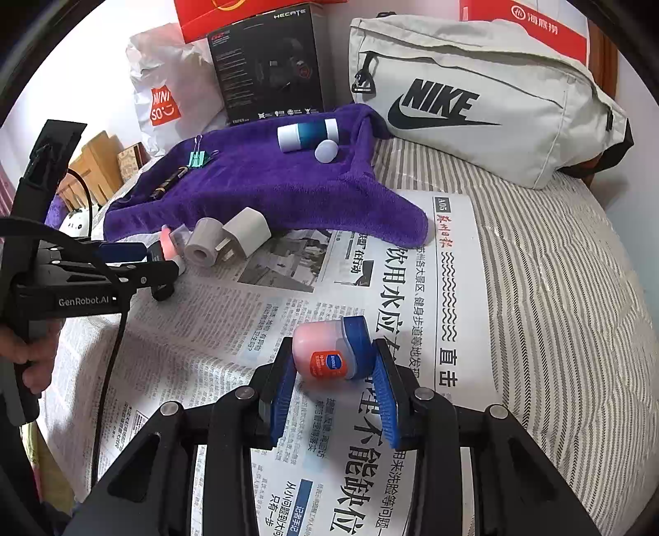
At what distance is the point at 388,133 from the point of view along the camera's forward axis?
306mm

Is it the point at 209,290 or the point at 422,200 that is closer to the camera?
the point at 209,290

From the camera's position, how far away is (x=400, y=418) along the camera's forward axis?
66 millimetres

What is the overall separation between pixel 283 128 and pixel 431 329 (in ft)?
0.932

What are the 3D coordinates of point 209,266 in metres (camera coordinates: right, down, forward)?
(-0.104, -0.012, 0.192)

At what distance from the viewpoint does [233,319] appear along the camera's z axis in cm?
15.9

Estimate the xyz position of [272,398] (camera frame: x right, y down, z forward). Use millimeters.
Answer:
(-20, 37, 72)

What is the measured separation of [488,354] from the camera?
0.406ft

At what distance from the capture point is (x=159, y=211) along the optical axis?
214 millimetres

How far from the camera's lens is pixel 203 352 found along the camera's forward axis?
0.142 m

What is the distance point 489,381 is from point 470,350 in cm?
2.2

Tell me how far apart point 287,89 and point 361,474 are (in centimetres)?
52.0

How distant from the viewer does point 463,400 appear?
0.110 metres

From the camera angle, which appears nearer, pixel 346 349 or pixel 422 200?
pixel 346 349

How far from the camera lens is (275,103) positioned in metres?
0.385

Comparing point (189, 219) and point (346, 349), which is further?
point (189, 219)

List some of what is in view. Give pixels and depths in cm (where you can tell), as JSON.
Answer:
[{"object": "white Nike bag", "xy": [473, 103], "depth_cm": 19.7}, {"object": "striped bedding", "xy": [555, 289]}, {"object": "blue lid", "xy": [360, 347], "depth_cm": 9.9}, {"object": "purple towel", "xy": [264, 186], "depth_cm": 18.6}, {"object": "newspaper", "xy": [411, 289], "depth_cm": 15.8}, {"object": "black headset box", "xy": [268, 70], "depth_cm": 32.7}]

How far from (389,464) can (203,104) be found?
0.595 m
